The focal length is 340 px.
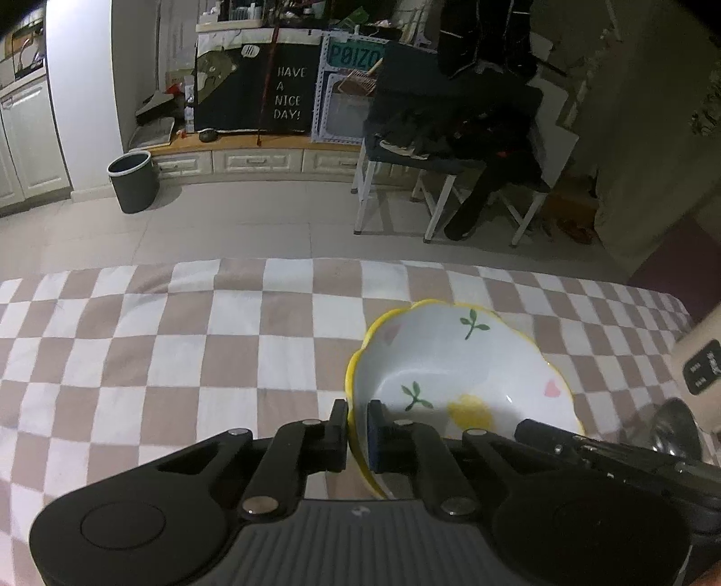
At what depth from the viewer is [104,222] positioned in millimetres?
1312

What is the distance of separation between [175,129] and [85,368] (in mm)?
1876

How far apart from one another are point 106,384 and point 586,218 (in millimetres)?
2800

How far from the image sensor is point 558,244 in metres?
1.85

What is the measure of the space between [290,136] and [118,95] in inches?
38.57

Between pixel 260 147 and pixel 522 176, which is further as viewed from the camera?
pixel 260 147

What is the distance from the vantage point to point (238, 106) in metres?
1.33

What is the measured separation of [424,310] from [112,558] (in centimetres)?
18.8

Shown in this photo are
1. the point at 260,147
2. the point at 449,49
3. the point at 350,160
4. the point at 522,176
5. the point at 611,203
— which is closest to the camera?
the point at 449,49

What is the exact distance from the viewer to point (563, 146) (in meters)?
1.58

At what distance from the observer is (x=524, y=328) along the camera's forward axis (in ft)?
0.92

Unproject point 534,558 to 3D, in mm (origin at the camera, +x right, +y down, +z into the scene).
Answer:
(29, 38, 41)

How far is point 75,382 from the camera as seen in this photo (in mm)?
176

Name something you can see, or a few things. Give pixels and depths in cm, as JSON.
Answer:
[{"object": "checkered worktop", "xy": [158, 343], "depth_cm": 21.0}]

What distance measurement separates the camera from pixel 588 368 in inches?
10.59

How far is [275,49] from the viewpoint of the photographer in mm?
1121

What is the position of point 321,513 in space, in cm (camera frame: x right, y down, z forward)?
(-0.7, 3.5, 5.8)

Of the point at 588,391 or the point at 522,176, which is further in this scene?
the point at 522,176
